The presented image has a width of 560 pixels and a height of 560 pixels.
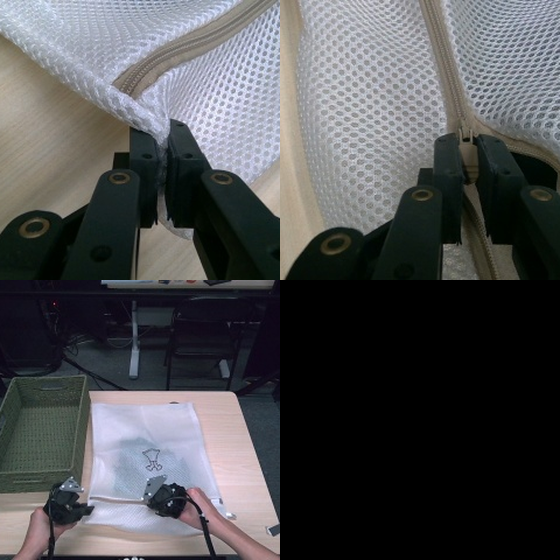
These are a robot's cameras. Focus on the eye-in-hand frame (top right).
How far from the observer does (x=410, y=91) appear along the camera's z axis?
0.131 meters

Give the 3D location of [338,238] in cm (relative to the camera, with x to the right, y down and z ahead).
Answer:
(-1.8, 2.2, 6.0)

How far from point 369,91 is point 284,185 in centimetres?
6.3

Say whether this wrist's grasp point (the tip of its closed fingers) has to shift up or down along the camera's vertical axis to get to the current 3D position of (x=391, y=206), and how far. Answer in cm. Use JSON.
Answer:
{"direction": "down", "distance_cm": 2.2}

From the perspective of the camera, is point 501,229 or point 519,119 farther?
point 519,119

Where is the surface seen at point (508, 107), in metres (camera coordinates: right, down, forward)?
(0.050, -0.018, 0.140)

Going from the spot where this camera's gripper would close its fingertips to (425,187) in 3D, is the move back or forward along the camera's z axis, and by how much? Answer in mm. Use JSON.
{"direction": "back", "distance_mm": 36}

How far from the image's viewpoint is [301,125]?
13.2 cm

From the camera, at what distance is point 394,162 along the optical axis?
0.120 meters

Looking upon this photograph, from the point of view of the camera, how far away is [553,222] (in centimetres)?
5.6

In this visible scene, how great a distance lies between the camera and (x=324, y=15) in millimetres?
130

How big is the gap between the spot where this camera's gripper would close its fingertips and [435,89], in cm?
4.1

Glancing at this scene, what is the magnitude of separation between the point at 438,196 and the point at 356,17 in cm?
11.3

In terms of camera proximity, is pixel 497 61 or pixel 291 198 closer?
pixel 291 198

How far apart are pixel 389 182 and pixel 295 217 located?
52 millimetres

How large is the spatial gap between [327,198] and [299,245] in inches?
1.06

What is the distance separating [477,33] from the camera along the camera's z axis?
0.159m

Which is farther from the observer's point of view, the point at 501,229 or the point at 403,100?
the point at 403,100

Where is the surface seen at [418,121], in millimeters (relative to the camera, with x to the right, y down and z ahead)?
(-1, -9, 129)

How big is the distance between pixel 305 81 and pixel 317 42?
2.0cm

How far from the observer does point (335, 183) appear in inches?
4.57

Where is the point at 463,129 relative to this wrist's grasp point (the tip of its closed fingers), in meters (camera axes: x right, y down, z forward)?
(0.000, -0.011, 0.002)

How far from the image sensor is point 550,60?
144mm

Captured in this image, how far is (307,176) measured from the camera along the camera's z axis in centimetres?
13.5

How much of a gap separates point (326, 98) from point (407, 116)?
0.126ft

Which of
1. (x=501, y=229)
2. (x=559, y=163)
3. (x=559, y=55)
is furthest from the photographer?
(x=559, y=55)

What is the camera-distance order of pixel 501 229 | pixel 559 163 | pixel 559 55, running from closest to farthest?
pixel 501 229, pixel 559 163, pixel 559 55
